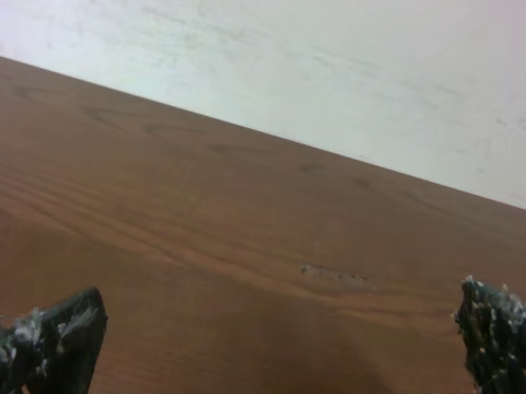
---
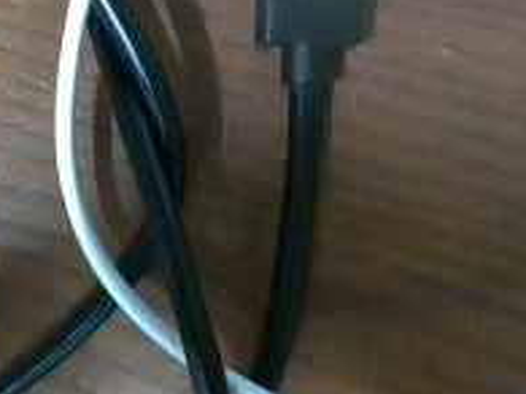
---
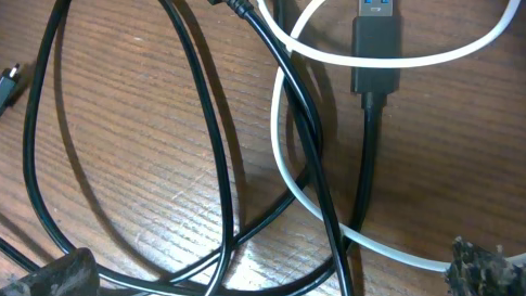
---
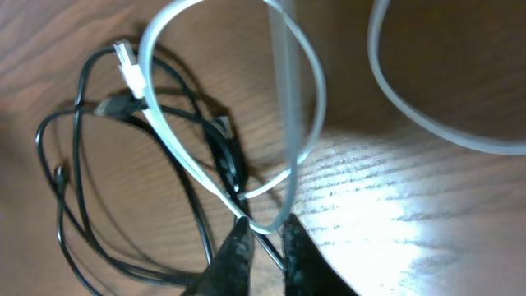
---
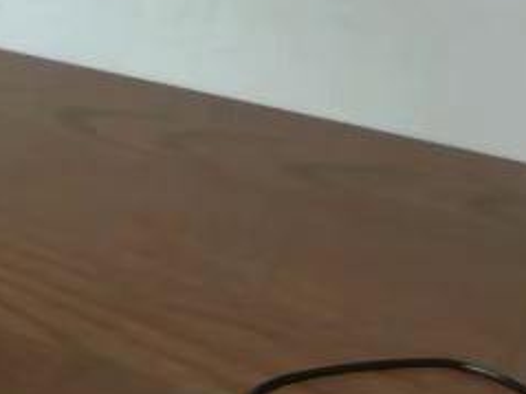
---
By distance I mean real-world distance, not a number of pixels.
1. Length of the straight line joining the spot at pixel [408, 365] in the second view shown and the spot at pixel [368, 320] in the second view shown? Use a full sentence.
distance from the spot at pixel [408, 365] in the second view shown to the spot at pixel [368, 320] in the second view shown is roughly 0.008 m
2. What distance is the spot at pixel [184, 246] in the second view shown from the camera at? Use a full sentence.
Judging by eye, the spot at pixel [184, 246] in the second view shown is 0.130 m from the camera.
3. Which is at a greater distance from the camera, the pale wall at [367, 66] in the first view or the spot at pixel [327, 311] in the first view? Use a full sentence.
Between the pale wall at [367, 66] in the first view and the spot at pixel [327, 311] in the first view, the greater distance from the camera belongs to the pale wall at [367, 66] in the first view.
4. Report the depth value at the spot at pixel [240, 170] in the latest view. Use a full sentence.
From where the picture was taken, the spot at pixel [240, 170] in the latest view is about 0.534 m away.
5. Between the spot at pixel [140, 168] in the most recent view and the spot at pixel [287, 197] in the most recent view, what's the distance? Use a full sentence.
From the spot at pixel [140, 168] in the most recent view to the spot at pixel [287, 197] in the most recent view it is 0.110 m.
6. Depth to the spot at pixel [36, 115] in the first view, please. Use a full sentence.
The range from the camera to the spot at pixel [36, 115] in the first view is 0.489 m.
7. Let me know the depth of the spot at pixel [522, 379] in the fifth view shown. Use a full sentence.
Judging by eye, the spot at pixel [522, 379] in the fifth view shown is 0.369 m from the camera.
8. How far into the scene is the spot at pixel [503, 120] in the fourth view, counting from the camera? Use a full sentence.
The camera's distance to the spot at pixel [503, 120] in the fourth view comes out to 0.100 m.
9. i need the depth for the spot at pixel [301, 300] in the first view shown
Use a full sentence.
The estimated depth of the spot at pixel [301, 300] in the first view shown from the camera is 0.322 m.
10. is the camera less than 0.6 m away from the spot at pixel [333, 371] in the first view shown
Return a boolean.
true
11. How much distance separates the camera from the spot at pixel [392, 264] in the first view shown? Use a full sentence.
The picture puts the spot at pixel [392, 264] in the first view shown at a depth of 0.393 m.
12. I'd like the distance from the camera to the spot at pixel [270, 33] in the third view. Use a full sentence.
The depth of the spot at pixel [270, 33] in the third view is 0.137 m.
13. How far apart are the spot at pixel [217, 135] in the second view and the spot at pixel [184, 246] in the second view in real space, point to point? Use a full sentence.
The straight-line distance between the spot at pixel [217, 135] in the second view and the spot at pixel [184, 246] in the second view is 0.019 m.
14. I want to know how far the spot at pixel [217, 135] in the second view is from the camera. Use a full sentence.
The camera sees the spot at pixel [217, 135] in the second view at a depth of 0.138 m.
